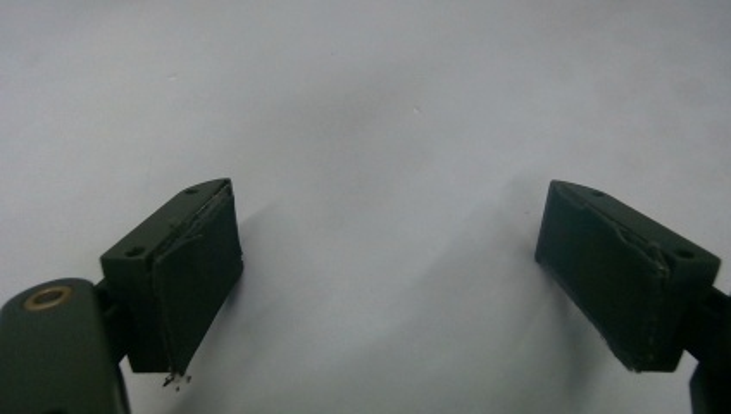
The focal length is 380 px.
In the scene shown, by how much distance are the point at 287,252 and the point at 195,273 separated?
3.4 cm

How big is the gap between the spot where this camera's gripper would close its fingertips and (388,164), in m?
0.01

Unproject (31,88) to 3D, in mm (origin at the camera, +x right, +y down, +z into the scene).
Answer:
(-112, -40, 125)

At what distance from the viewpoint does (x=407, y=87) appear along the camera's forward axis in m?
0.13

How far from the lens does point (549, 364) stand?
0.09 meters

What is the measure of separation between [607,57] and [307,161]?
0.380 feet

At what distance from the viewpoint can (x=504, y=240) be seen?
106mm

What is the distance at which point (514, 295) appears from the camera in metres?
0.10

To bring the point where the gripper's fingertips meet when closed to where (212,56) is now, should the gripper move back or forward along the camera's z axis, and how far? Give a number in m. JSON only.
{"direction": "forward", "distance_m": 0.025}

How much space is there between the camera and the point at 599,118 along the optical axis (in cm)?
12.4

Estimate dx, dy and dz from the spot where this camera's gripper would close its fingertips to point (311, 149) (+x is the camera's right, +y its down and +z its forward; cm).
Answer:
(-2.2, -1.4, 0.9)

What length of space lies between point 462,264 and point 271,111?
0.08m

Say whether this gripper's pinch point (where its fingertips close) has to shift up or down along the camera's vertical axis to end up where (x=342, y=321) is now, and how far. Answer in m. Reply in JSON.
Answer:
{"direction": "down", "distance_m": 0.034}

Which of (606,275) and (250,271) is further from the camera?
(250,271)

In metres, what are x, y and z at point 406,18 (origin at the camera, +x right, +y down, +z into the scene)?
(0.015, -0.072, 0.142)

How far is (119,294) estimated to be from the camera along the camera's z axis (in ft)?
0.20

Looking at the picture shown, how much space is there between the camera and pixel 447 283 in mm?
100

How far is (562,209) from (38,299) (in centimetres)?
9.9

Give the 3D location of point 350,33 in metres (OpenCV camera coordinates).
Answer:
(-0.006, -0.064, 0.138)

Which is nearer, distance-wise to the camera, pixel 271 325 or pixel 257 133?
pixel 271 325

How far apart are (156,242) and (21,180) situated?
83mm

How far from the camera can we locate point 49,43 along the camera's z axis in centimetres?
13.3

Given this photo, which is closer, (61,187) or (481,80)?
(61,187)

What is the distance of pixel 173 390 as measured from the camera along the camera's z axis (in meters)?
0.09

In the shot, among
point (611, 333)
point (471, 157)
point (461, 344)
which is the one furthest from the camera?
point (471, 157)

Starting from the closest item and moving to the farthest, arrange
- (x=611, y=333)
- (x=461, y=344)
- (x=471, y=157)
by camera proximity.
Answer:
(x=611, y=333), (x=461, y=344), (x=471, y=157)
